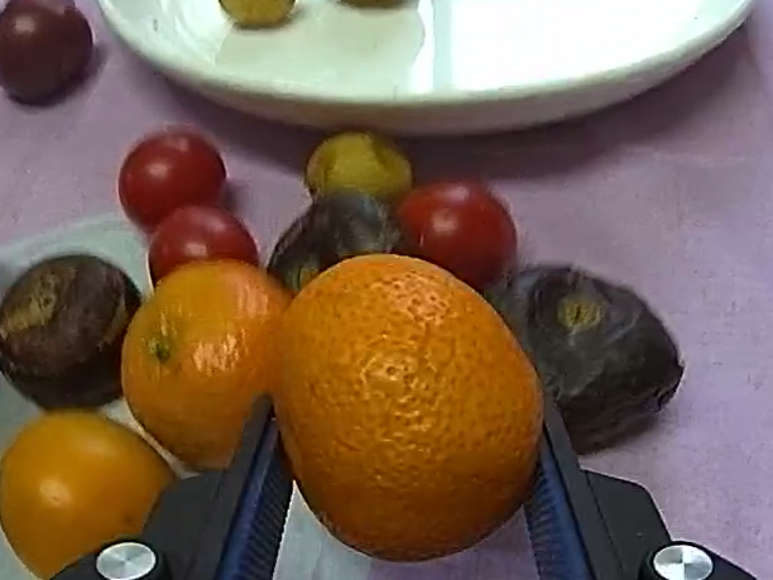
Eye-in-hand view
<question>With 12 o'clock as straight ahead, which is closer to the direction of the white plate seen at (561, 12) for a viewer in front of the camera looking back at it: 3 o'clock or 9 o'clock?</question>
<answer>9 o'clock</answer>
<question>Is the white plate seen at (561, 12) closer to the image's right edge than to its left edge?</question>
<answer>yes</answer>
